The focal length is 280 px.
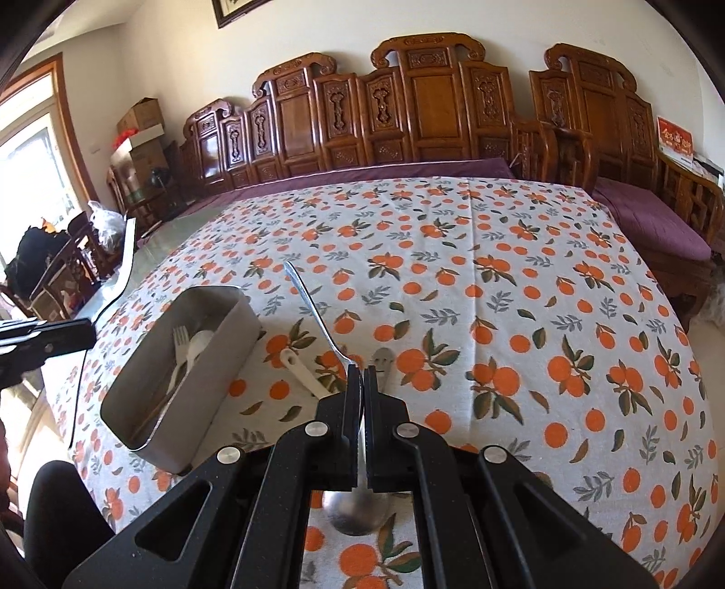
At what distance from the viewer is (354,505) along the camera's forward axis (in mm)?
156

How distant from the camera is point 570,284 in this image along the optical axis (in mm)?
262

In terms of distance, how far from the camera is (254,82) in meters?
1.112

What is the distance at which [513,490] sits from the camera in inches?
1.94

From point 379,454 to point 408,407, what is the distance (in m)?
0.143

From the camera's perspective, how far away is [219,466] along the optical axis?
0.058 metres

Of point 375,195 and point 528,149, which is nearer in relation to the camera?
point 375,195

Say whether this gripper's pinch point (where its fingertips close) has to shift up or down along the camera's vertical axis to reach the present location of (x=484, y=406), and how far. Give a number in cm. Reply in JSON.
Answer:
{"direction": "down", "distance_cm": 4.1}

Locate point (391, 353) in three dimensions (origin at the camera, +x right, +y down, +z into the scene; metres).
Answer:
(0.028, 0.043, 0.251)

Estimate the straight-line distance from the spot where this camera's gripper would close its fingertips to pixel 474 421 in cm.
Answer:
11.3

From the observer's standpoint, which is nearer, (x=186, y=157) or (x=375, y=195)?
(x=375, y=195)

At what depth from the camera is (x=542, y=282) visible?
0.904 feet

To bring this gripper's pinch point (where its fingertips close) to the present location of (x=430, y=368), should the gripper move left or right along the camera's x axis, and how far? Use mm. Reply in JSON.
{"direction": "right", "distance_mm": 59}

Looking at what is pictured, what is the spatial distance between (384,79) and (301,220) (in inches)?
39.33

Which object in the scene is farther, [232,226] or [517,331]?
[232,226]

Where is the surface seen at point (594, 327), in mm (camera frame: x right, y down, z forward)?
(240, 22, 212)

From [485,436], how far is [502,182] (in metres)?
0.554

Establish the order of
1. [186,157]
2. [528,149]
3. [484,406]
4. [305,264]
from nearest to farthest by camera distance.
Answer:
[484,406] → [305,264] → [528,149] → [186,157]

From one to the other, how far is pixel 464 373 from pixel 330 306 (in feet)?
0.542

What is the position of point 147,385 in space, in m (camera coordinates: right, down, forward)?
(-0.258, 0.096, 0.254)

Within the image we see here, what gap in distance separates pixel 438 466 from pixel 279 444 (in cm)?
4.4

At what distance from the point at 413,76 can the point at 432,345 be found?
4.147ft

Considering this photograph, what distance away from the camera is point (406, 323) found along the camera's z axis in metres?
0.273

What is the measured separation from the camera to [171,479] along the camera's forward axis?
0.582 feet

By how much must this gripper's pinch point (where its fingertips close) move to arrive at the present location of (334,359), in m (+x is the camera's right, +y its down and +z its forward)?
(-0.026, 0.013, 0.129)

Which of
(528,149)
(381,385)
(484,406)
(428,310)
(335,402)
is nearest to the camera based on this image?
(335,402)

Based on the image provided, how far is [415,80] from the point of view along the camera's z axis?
92.5 cm
